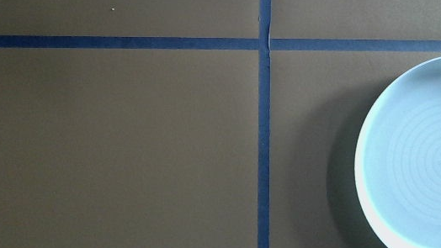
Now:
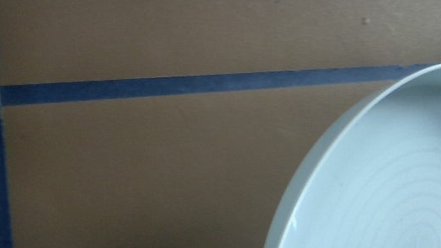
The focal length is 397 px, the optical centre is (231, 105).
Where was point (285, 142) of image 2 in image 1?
out of view
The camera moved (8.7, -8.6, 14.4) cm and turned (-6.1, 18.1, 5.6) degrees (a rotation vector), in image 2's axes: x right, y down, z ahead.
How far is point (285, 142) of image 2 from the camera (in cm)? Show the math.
In image 1: out of view, so can't triangulate
Depth by eye: about 26.8 cm
